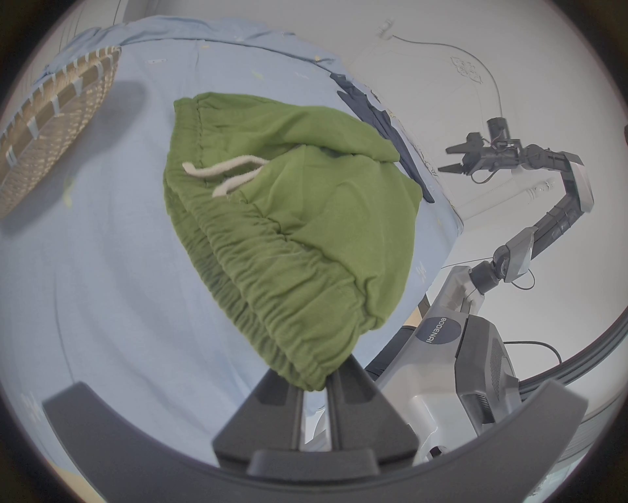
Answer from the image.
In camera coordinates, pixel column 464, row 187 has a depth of 65.0 cm.
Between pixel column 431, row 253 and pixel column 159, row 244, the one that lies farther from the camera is pixel column 431, row 253.
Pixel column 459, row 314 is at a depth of 23.2 cm.
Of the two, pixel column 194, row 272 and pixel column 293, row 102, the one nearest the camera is pixel column 194, row 272.
